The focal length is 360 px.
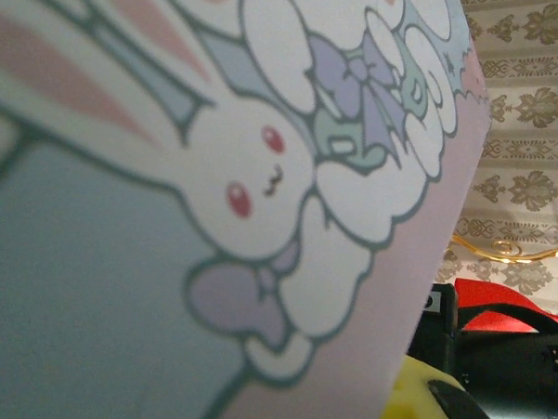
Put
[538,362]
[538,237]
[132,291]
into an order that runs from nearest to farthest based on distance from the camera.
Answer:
[132,291] → [538,362] → [538,237]

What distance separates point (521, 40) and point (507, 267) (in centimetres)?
39.2

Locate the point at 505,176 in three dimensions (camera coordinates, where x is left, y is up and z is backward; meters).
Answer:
(-0.391, 0.058, -0.621)

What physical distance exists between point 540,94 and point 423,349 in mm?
657

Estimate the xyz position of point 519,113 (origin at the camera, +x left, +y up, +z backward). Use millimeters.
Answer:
(-413, 165, -618)

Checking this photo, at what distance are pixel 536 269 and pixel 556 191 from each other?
0.437ft

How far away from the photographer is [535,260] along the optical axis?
0.589 meters

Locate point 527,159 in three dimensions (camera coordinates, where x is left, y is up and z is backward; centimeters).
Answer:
(-42.2, 8.5, -61.0)

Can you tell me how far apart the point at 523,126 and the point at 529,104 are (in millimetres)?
39

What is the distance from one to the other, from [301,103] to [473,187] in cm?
67.2

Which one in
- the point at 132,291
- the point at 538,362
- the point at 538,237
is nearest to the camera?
the point at 132,291

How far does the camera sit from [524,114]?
61.5 centimetres

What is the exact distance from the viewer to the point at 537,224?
60.1 cm

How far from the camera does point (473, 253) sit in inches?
24.61

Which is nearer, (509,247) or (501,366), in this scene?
(501,366)

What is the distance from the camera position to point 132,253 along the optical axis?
0.041 metres

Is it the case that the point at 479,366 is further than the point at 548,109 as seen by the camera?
No

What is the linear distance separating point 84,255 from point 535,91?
0.760 meters

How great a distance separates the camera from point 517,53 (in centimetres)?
62.3

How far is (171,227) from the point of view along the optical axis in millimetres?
44

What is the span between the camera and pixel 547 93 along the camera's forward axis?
23.80 inches

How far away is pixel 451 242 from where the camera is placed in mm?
640

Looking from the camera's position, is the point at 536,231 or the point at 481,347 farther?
the point at 536,231
